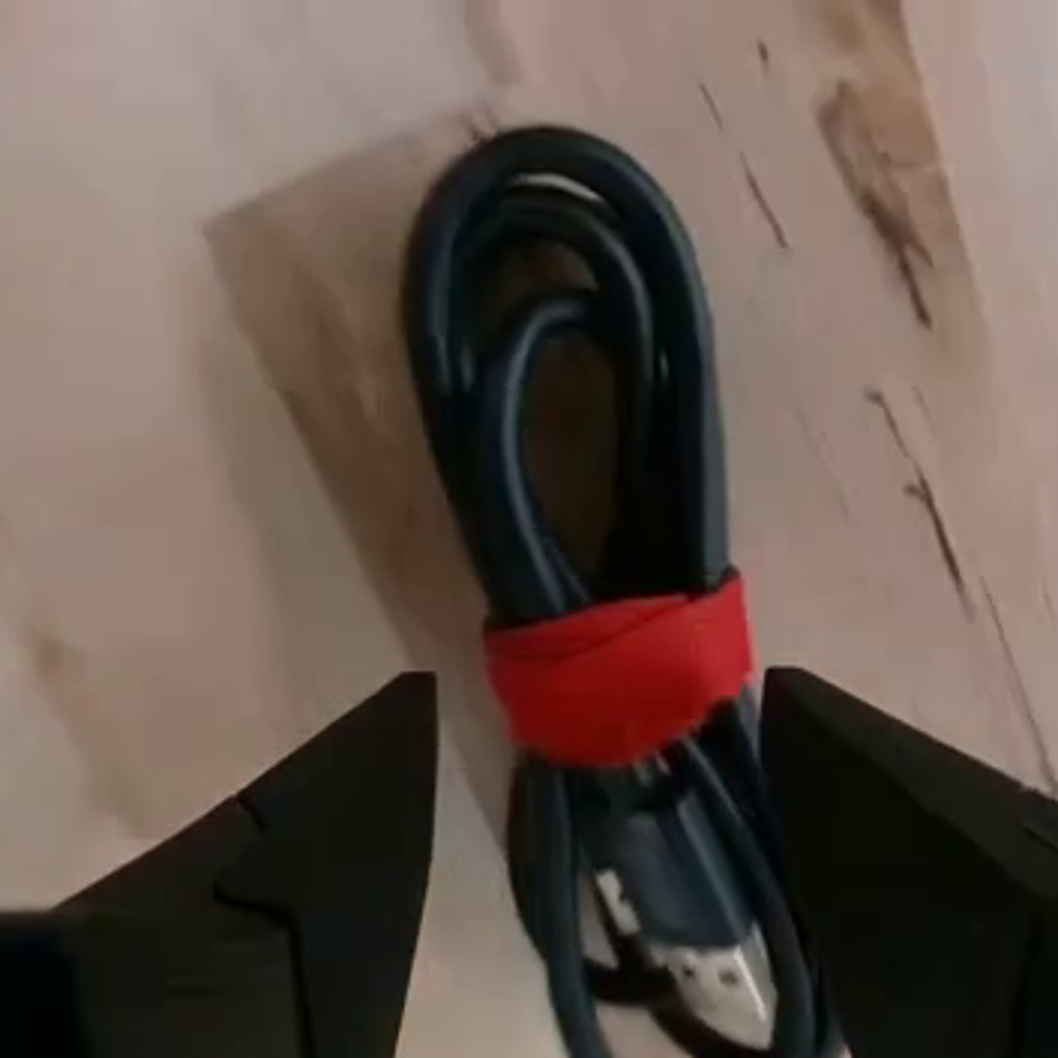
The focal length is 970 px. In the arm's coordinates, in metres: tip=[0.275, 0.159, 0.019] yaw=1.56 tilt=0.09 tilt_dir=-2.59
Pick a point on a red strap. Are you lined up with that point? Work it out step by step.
Red strap: pixel (618, 678)
Going straight down, the gripper lands at: (613, 691)
Error right in the picture ≈ 0.001 m
Error up in the picture ≈ 0.001 m
Picture right, in the arm's axes = (cos(yaw), sin(yaw)) = (cos(1.56), sin(1.56)) = (0.011, 1.000)
Picture up, in the arm's axes = (-sin(yaw), cos(yaw)) = (-1.000, 0.011)
Move = error right × picture right + error up × picture up = 0.001 × (0.011, 1.000) + 0.001 × (-1.000, 0.011) = (-0.001, 0.001) m
New position = tip + move = (0.275, 0.159) + (-0.001, 0.001) = (0.274, 0.160) m
Distance to move = √((-0.001)² + 0.001²) = 0.001 m
Lined up (within 0.02 m)? 0.001 < 0.02, so yes
